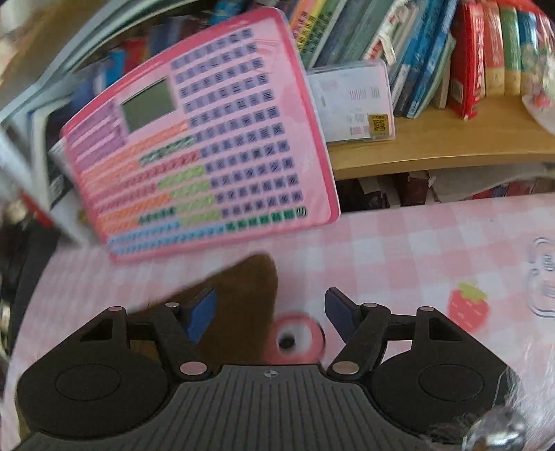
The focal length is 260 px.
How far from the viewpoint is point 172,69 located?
19.8 cm

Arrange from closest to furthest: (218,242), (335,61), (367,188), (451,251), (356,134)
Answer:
(451,251) < (335,61) < (356,134) < (218,242) < (367,188)

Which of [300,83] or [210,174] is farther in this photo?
[210,174]

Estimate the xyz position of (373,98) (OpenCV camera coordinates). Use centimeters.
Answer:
(9.8, -12.4, 20.5)

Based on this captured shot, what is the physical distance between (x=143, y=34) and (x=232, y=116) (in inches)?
6.23

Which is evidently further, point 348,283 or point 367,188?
point 367,188

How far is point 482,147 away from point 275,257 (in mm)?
243

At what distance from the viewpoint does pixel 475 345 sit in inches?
2.09

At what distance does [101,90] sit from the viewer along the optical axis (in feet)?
0.81

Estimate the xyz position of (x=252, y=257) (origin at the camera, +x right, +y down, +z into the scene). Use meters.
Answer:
(-0.015, 0.025, 0.249)

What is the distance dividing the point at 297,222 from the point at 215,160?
0.317 ft

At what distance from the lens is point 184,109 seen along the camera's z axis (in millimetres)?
215

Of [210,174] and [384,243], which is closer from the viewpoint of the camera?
[384,243]

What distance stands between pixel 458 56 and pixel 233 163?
268mm

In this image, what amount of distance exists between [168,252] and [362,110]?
0.26 m

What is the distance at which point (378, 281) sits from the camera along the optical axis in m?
0.19

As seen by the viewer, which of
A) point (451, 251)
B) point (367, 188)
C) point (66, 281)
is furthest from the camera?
point (66, 281)

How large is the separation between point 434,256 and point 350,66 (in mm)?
181

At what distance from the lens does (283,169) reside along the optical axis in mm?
224

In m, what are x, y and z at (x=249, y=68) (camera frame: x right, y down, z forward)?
(-0.017, -0.139, 0.190)

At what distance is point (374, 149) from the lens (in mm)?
231

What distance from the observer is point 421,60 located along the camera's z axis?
187mm

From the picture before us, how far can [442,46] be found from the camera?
16.2 centimetres
